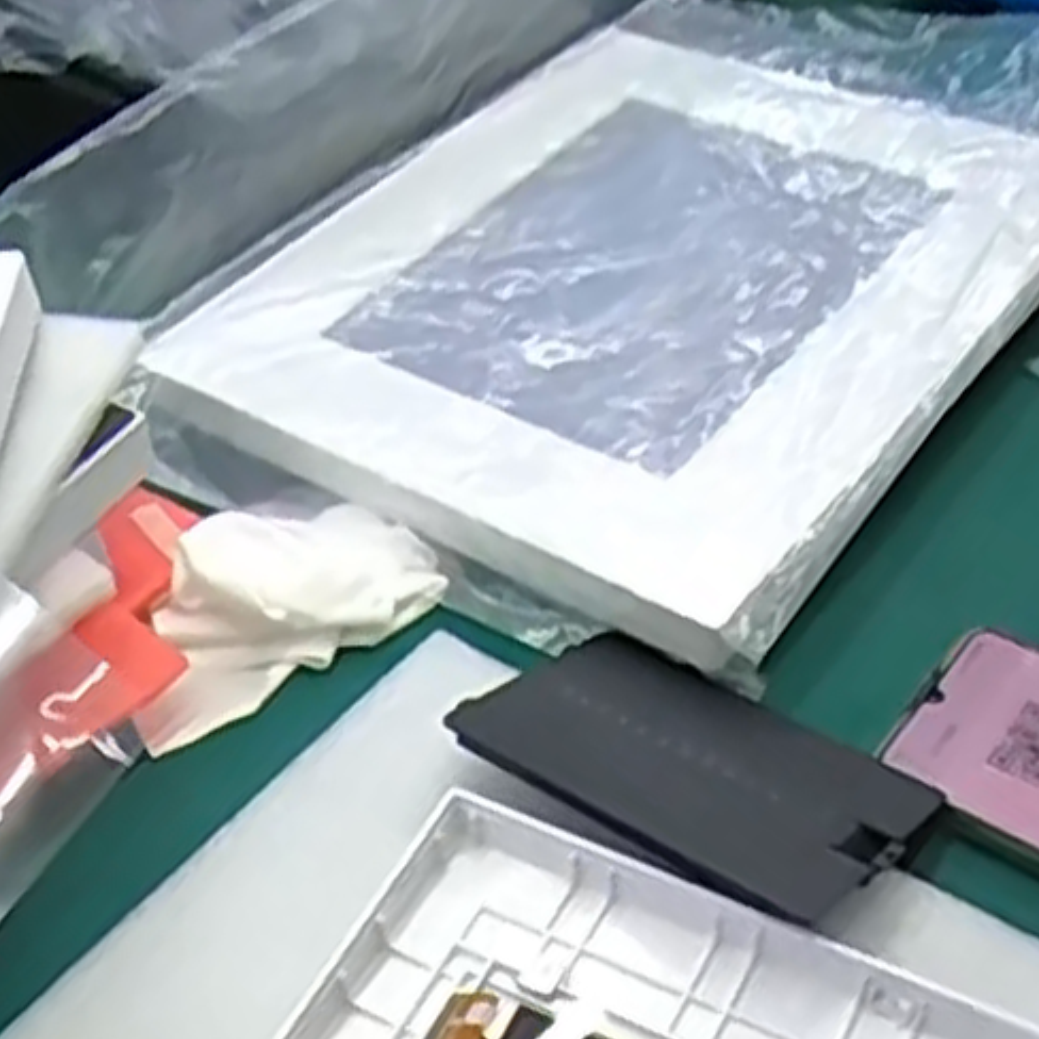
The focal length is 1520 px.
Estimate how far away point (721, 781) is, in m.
0.427
